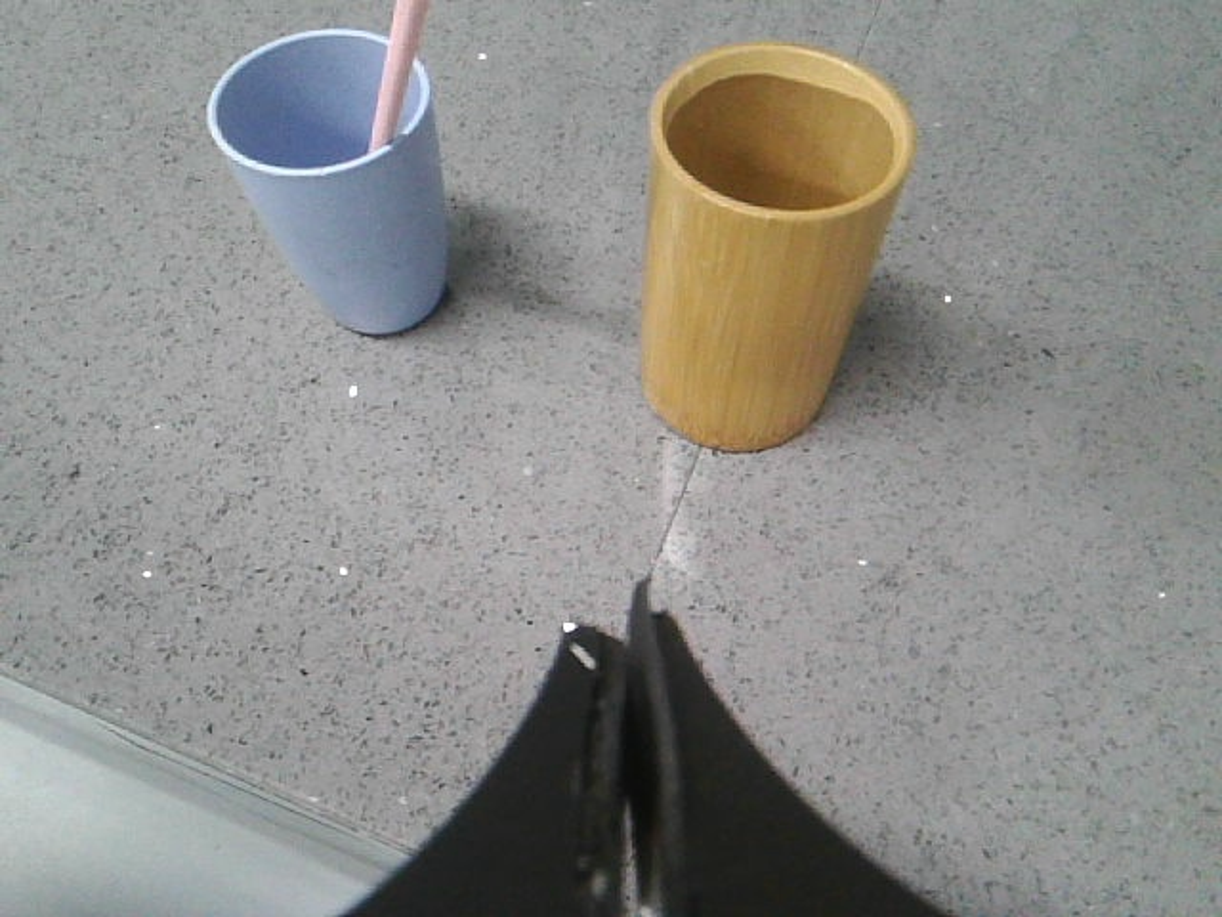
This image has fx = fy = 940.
### Swinging the camera to the right, is the blue cup lost from view earlier or later than the middle of the current shot?
earlier

### Nudging the blue cup so it sits nearer the image's vertical centre line means moving it which way, left or right?
right

